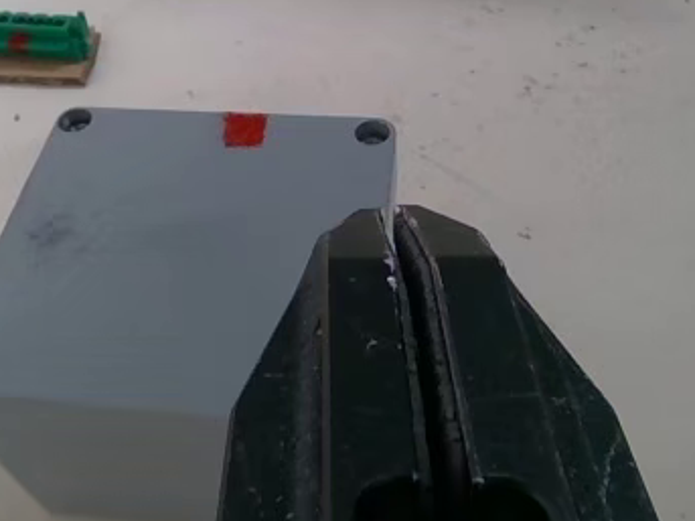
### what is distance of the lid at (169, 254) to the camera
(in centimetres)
approx. 15.0 centimetres

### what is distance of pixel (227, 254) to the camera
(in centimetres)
approx. 14.9 centimetres

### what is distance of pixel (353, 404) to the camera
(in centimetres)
approx. 6.4 centimetres

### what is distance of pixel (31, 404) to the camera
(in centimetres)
approx. 13.6 centimetres

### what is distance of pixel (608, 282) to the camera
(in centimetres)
approx. 21.2 centimetres

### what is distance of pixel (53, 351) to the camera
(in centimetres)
approx. 13.9 centimetres

